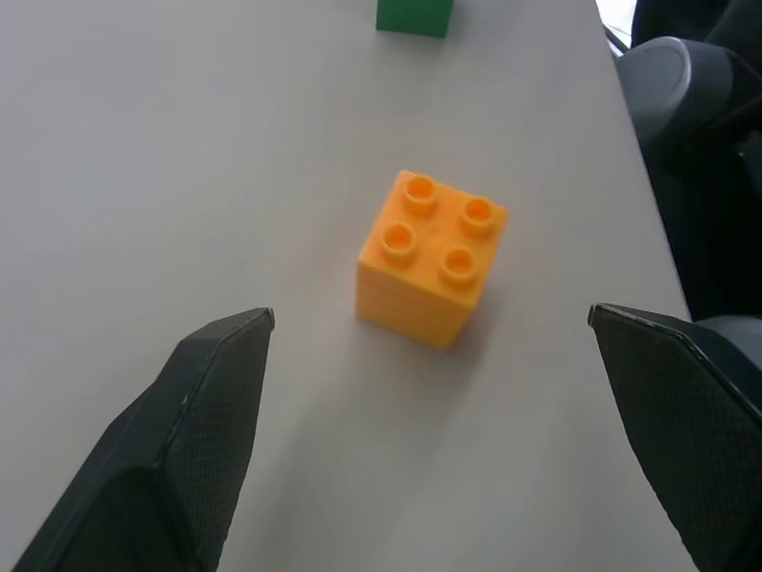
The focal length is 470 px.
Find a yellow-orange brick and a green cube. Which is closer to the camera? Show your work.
Yellow-orange brick: pixel (426, 255), depth ≈ 11.2 cm
Green cube: pixel (413, 17), depth ≈ 19.2 cm
Compare the depths: 11.2 < 19.2
Answer: yellow-orange brick
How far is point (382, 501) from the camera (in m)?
0.12
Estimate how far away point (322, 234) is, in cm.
15.0
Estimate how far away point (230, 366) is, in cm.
7.5
